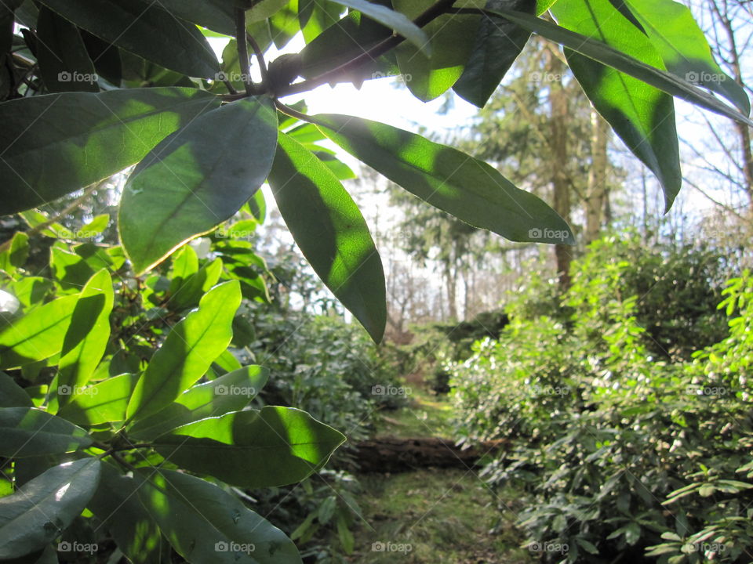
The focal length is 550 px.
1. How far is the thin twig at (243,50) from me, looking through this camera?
Maybe 0.275 meters.
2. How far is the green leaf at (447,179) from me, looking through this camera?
Maybe 0.278 meters.
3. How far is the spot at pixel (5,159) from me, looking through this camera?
Maybe 0.257 meters.
